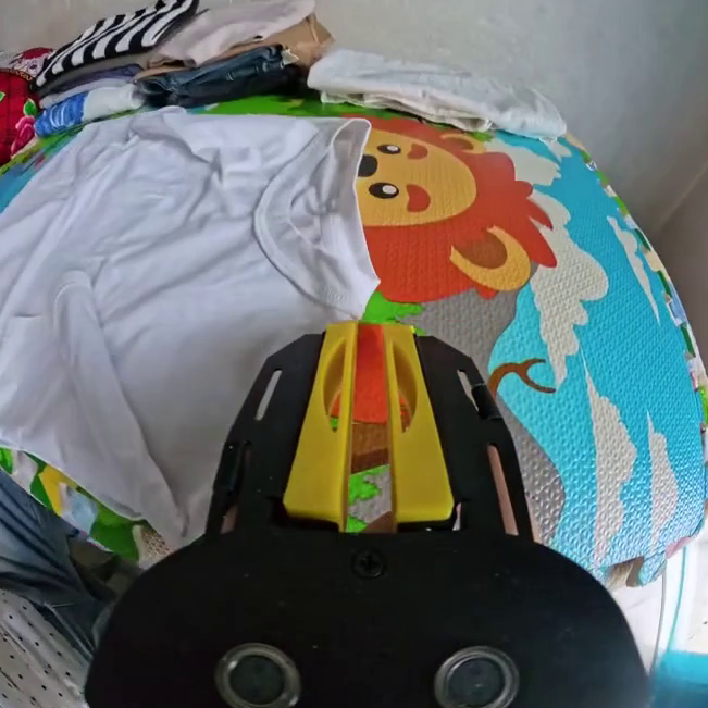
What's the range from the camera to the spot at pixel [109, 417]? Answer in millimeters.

Somewhere near 215 mm.

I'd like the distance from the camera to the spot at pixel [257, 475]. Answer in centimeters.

The depth is 6.8 cm.

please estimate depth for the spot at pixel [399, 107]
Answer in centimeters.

Around 49.0 cm.

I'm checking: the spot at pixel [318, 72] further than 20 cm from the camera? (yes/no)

yes

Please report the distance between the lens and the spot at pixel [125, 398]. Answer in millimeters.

The spot at pixel [125, 398] sits about 222 mm away.

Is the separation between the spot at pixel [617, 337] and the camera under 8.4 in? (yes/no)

no

